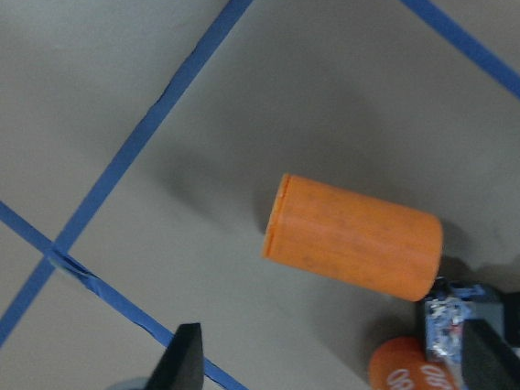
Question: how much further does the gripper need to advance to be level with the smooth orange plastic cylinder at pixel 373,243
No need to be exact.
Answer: About 4 cm.

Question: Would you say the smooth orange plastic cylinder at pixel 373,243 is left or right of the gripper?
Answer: Right.

